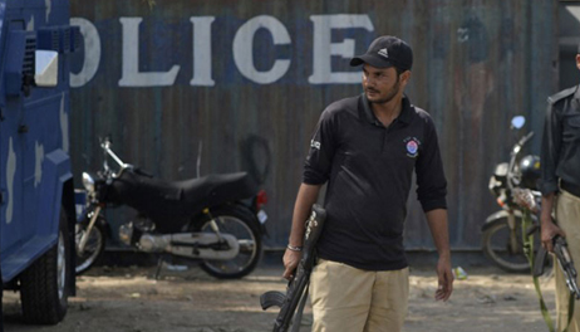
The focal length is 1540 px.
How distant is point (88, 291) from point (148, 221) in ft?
3.06

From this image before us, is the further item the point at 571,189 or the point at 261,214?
the point at 261,214

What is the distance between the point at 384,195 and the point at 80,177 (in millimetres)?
8419

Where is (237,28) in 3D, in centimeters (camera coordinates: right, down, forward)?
(-49, -129, 1449)

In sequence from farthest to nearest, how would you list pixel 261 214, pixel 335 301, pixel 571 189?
pixel 261 214 → pixel 571 189 → pixel 335 301

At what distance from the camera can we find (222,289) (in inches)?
527

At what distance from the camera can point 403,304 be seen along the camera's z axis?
6.72 meters

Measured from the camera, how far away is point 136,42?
14.5m

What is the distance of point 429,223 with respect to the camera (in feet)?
22.8

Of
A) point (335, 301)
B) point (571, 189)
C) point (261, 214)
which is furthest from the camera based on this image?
point (261, 214)

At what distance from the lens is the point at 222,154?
14.6 metres

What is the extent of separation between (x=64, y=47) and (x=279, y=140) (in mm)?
3525

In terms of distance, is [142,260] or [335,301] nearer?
[335,301]

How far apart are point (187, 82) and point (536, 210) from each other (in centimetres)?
372

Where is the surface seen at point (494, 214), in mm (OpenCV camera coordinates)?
(1925, 456, 14516)

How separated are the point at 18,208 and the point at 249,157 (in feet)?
15.9

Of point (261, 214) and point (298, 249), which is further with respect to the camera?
point (261, 214)

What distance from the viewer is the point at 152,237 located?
13.7 metres

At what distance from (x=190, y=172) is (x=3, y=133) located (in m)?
5.23

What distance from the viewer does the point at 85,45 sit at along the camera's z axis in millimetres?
14527

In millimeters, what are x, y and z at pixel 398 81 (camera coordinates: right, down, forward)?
(466, -364, 6621)

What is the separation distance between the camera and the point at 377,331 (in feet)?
21.9

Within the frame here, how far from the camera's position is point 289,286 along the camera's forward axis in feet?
22.2
